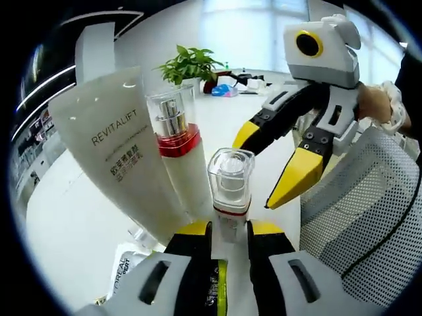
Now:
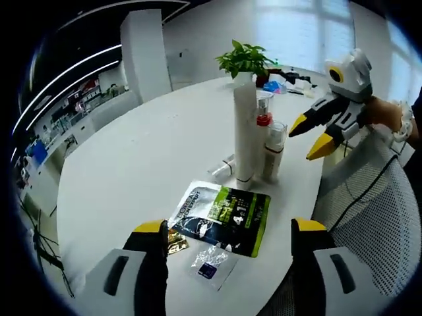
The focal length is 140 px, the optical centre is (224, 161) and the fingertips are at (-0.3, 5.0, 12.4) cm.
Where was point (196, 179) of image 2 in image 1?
[123, 239]
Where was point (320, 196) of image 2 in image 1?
[302, 229]
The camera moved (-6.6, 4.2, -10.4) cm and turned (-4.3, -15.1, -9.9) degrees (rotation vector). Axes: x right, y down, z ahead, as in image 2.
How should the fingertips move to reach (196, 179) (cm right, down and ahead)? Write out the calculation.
Same point in image 1: (123, 239)
Lens distortion: too large to triangulate
Depth ≈ 29.2 cm
Right of the camera = (x - centre x) · depth / focal length = (196 - 224) · 29.2 / 140 = -5.8 cm
Down from the camera = (y - centre y) · depth / focal length = (179 - 161) · 29.2 / 140 = 3.8 cm
Offset = (right, down, depth) - fingertips = (-5.8, 3.8, 29.2) - (-0.3, 5.0, 12.4) = (-5.5, -1.2, 16.8) cm
Between the fingers? no
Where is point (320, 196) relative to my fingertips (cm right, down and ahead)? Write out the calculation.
Same point in image 1: (302, 229)
Lens distortion: too large to triangulate
Depth ≈ 24.8 cm
Right of the camera ≈ 21.1 cm
Down from the camera ≈ 7.6 cm
Offset = (right, down, depth) - fingertips = (21.1, 7.6, 24.8) - (-0.3, 5.0, 12.4) = (21.4, 2.6, 12.4) cm
Between the fingers? no
